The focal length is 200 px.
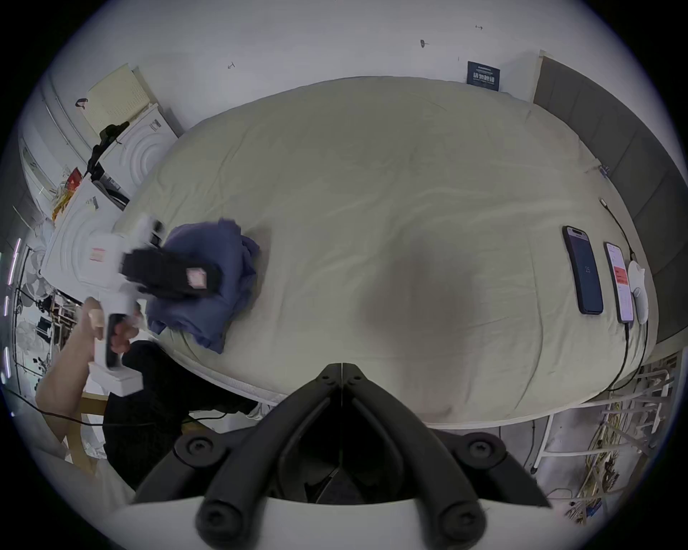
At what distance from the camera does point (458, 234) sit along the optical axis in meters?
0.233

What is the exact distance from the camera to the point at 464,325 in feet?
0.626

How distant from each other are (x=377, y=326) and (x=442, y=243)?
13.0 centimetres

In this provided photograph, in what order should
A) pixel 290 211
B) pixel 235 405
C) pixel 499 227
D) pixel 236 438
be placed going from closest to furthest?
pixel 236 438
pixel 499 227
pixel 290 211
pixel 235 405

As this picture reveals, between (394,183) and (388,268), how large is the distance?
0.475ft

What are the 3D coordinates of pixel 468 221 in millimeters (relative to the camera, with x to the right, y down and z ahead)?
(168, -74, 238)

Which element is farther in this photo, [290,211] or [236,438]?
[290,211]

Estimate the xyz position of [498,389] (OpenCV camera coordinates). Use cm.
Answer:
(16.6, 12.3, 15.4)

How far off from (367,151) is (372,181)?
0.089 m

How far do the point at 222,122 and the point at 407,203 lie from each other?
0.980m

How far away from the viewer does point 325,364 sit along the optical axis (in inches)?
8.04

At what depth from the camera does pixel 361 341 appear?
206 millimetres

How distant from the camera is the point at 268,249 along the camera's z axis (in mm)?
273

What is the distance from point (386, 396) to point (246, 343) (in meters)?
0.216

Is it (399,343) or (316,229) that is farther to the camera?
(316,229)

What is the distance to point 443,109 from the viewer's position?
379mm

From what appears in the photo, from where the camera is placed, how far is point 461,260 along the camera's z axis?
0.219 metres

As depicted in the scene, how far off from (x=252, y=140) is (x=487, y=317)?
25.02 inches

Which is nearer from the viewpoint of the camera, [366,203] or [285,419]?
[285,419]

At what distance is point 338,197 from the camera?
0.289 meters

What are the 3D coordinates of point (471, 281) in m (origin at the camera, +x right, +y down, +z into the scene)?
(0.148, 0.008, 0.207)

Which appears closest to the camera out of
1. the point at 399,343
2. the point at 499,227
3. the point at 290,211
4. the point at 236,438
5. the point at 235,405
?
the point at 236,438

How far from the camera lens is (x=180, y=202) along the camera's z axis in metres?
0.393
